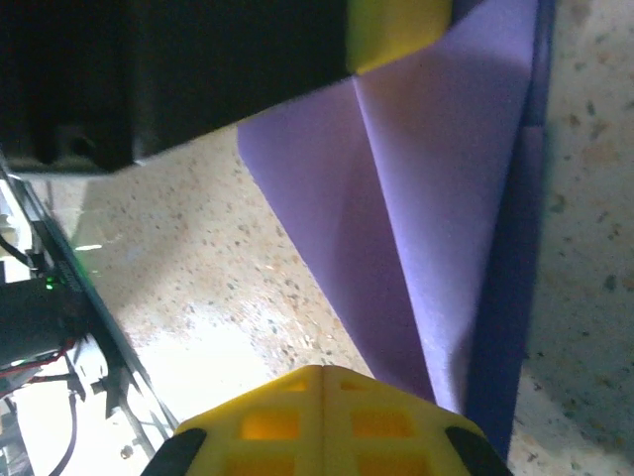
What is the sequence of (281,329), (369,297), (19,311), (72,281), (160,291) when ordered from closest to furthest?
(369,297) → (281,329) → (160,291) → (19,311) → (72,281)

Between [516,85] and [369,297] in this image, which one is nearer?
[516,85]

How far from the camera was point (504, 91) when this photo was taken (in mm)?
79

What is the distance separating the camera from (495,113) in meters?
0.081

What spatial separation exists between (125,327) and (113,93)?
0.232m

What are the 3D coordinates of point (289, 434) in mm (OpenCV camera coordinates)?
(-5, 36, 72)

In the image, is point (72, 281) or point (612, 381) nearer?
point (612, 381)

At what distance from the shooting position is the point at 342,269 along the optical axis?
0.119m

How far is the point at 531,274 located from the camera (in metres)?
0.081

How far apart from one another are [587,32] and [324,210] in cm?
7.5

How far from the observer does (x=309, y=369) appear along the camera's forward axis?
0.087 metres

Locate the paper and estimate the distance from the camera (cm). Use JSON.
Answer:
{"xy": [436, 198], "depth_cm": 9.3}

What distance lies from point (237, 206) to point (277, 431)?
95 millimetres

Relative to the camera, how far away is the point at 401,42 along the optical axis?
0.066 m

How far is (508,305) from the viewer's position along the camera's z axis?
0.086 metres

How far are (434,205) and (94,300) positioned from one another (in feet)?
0.953

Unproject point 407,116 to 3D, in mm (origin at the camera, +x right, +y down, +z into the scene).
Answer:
(22, -31, 95)

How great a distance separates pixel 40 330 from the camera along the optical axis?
0.290 meters
